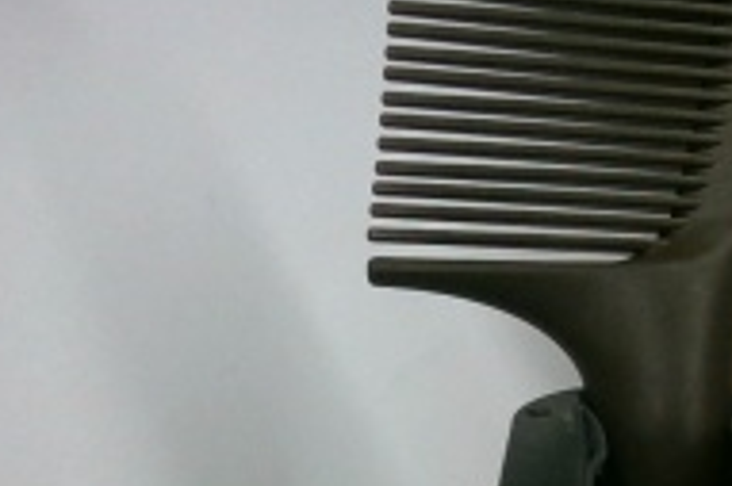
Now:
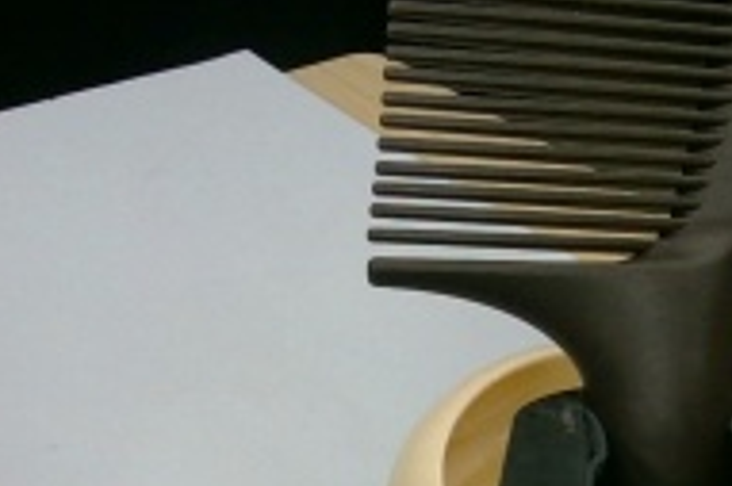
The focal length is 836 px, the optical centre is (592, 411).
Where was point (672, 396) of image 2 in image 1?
moved
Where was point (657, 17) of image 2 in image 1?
moved
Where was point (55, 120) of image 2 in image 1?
out of view
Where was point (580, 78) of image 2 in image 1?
moved
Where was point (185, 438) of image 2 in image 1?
out of view
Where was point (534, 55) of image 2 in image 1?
moved
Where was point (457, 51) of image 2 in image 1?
moved
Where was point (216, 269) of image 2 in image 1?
out of view
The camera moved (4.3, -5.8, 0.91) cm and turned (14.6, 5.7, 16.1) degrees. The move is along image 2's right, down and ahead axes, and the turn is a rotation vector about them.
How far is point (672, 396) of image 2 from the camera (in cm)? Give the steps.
Match in image 1: it moved, so can't triangulate
Depth by eye ≈ 8.6 cm
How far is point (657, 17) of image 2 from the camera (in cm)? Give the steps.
Match in image 1: it moved, so can't triangulate
Depth by eye ≈ 8.7 cm
